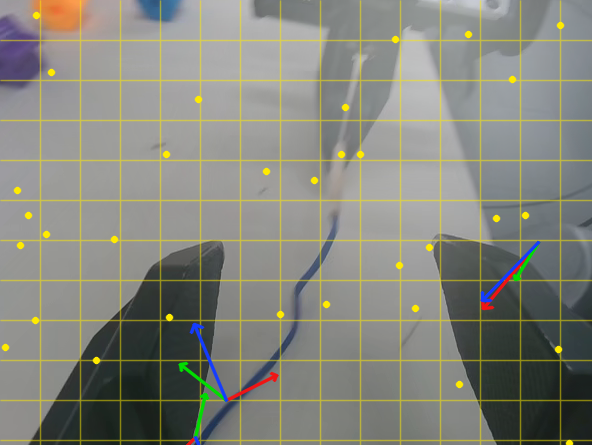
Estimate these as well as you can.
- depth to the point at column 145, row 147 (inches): 8
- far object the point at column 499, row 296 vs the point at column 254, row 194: point at column 254, row 194
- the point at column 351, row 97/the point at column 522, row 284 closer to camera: point at column 522, row 284
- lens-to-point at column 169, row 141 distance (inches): 8
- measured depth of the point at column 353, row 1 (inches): 7
